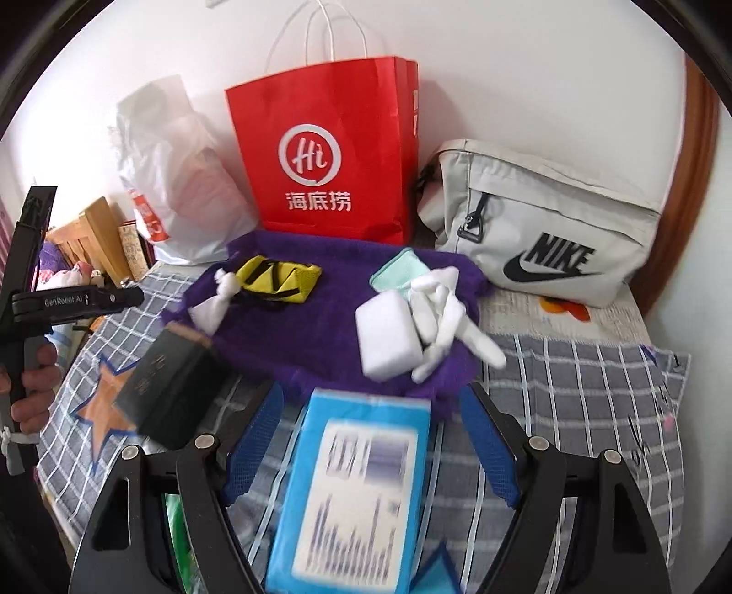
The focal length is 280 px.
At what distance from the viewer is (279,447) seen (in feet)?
0.74

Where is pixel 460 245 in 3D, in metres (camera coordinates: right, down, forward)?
(0.110, -0.082, 0.333)

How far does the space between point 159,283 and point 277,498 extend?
41.9cm

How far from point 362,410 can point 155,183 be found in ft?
1.30

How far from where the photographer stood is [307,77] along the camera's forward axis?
0.23 meters

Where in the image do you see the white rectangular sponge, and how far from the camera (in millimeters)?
(389, 336), 254 millimeters

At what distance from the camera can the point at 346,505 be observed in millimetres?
145

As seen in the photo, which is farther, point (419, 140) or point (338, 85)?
point (419, 140)

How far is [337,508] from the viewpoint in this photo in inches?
5.66

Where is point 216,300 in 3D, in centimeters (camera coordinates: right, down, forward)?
(-19.6, -1.3, 31.8)

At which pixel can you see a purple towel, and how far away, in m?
(293,329), 0.314 m

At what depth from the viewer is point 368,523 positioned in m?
0.14

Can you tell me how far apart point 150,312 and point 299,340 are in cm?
28.9

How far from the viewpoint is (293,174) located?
32.8 cm

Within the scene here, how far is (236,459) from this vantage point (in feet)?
0.22

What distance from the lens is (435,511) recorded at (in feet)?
0.59

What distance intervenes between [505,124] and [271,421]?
1.464 feet

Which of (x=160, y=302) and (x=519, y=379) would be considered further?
(x=160, y=302)

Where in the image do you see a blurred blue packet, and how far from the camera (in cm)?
[352, 493], 15.0 cm

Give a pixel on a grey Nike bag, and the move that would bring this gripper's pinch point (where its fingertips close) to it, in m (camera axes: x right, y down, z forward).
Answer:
[549, 228], offset (0.205, -0.133, 0.142)

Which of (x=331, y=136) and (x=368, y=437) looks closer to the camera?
(x=368, y=437)

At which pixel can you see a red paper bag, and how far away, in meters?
[329, 151], 0.294 meters

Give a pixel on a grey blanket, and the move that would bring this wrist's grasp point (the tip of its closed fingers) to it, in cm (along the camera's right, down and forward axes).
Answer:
(590,388), offset (24.4, 5.0, 10.9)
